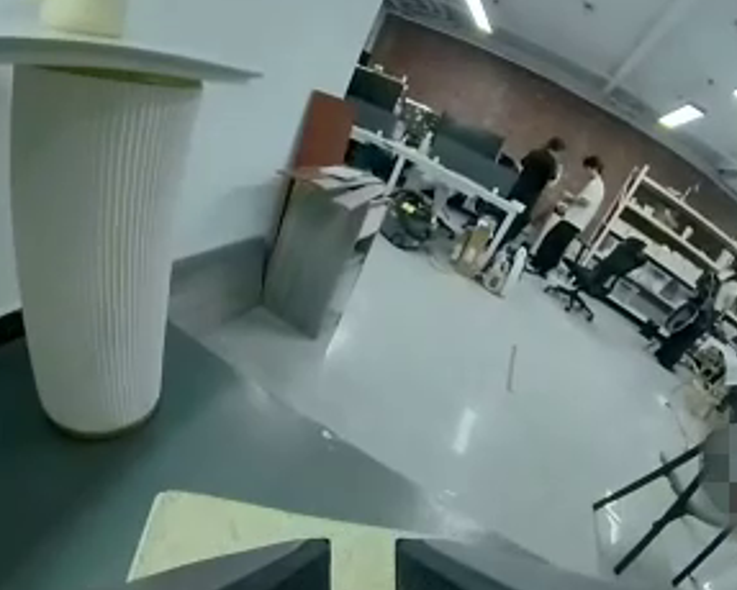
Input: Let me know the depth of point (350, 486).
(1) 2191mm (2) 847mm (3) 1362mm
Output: (2)
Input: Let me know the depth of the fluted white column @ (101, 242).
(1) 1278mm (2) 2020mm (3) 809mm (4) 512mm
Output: (4)
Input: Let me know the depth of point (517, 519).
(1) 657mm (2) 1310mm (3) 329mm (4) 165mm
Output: (2)
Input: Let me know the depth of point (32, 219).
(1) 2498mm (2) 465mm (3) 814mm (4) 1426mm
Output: (2)
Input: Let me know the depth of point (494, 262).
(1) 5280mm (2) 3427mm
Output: (2)
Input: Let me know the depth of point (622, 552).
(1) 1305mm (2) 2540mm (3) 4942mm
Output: (1)
